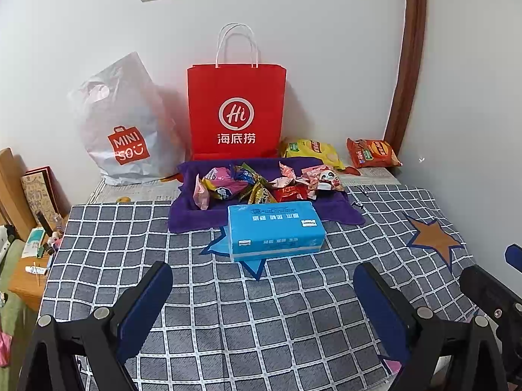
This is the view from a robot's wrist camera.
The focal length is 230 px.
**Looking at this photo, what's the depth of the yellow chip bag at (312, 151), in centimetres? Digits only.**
65.6

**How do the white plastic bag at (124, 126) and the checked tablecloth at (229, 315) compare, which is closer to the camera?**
checked tablecloth

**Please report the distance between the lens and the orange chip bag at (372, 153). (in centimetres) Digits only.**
69.9

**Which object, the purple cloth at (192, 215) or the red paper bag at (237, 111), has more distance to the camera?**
red paper bag

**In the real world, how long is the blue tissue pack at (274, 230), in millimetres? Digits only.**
153

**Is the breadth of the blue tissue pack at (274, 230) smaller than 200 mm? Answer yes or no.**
Yes

